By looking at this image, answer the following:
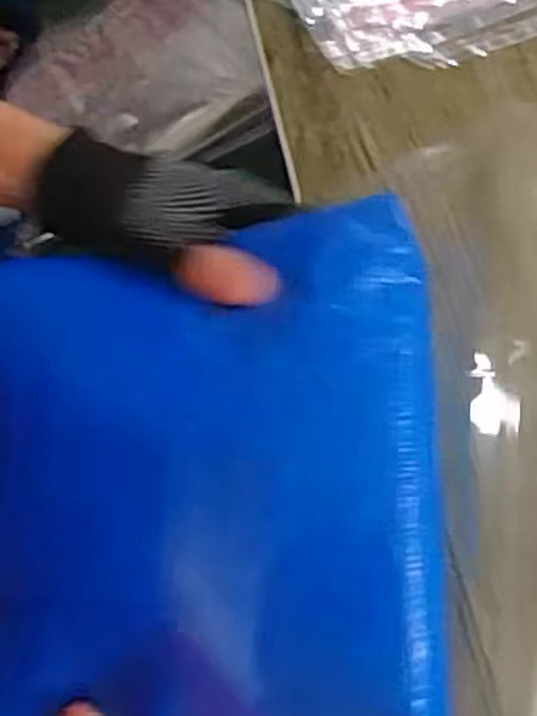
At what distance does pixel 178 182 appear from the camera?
1.249 feet

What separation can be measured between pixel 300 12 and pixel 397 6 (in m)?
0.061

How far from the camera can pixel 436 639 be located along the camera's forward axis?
1.010ft

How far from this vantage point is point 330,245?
348 millimetres

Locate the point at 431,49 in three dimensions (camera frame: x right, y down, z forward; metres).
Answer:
(0.099, -0.188, 0.501)

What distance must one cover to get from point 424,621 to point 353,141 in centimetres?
28.0

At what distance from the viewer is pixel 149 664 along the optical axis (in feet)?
1.102

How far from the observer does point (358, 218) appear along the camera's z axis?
0.351m

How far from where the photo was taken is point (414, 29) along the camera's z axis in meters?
0.503

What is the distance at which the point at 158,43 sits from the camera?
1056mm

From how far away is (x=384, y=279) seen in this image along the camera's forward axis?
33.7 cm

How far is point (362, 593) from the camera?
1.036 feet

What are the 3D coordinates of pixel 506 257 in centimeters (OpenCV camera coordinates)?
(12.9, -5.6, 46.3)

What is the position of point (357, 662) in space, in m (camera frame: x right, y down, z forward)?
(0.030, 0.100, 0.309)
